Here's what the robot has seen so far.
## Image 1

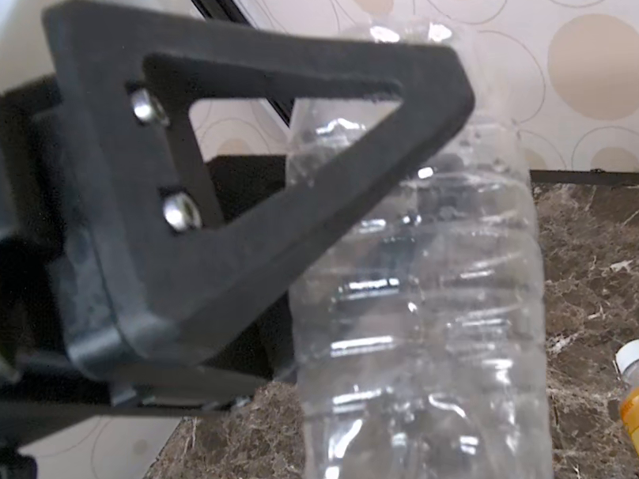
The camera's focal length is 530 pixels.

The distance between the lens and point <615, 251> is 17.5 inches.
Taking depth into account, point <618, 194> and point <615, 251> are 2.8 inches apart.
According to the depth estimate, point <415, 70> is 4.6 inches from the camera.
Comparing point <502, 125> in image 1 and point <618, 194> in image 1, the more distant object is point <618, 194> in image 1.
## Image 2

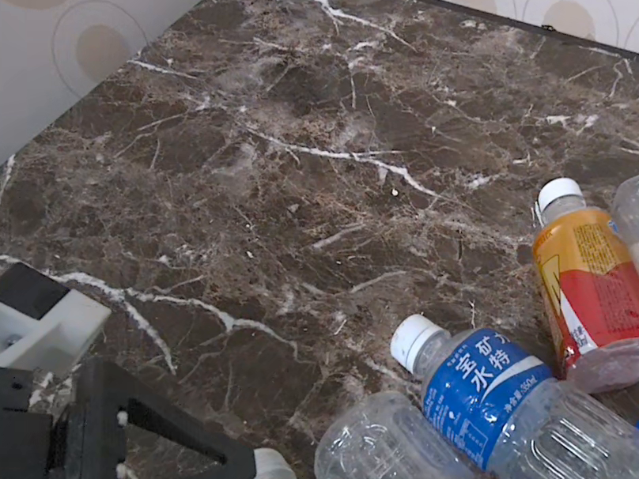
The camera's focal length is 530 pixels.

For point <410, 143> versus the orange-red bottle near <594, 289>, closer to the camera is the orange-red bottle near <594, 289>.
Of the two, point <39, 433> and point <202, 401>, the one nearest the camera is point <39, 433>.
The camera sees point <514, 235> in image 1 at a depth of 4.7 inches.
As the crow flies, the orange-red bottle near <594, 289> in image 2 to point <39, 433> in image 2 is 10.0 inches.
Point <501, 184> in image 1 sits 4.8 inches from the camera.
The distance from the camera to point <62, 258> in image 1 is 4.2 inches.
